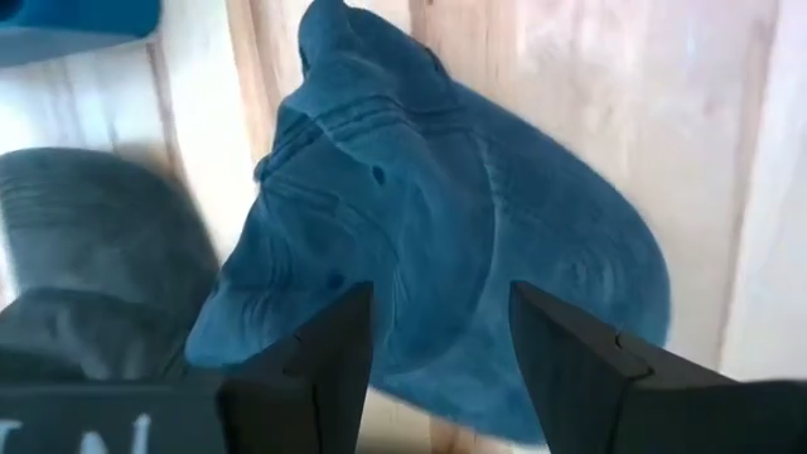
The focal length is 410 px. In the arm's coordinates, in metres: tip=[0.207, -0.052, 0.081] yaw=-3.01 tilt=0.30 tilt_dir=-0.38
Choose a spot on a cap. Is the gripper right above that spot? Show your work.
Cap: at (441, 215)
Spot straight below the gripper: (468, 254)
Gap right in the picture ≈ -0.010 m
Gap up in the picture ≈ 0.016 m
Picture right, in the arm's axes = (cos(yaw), sin(yaw)) = (cos(-3.01), sin(-3.01)) = (-0.991, -0.131)
Picture up, in the arm's axes = (-sin(yaw), cos(yaw)) = (0.131, -0.991)
Move = gap right * picture right + gap up * picture up = -0.010 * (-0.991, -0.131) + 0.016 * (0.131, -0.991) = (0.012, -0.015) m
Goal = tip + move = (0.207, -0.052) + (0.012, -0.015) = (0.219, -0.067) m
Distance to move = sqrt(0.012^2 + (-0.015)^2) = 0.019 m
Lined up (within 0.02 m)? 0.019 < 0.02, so yes
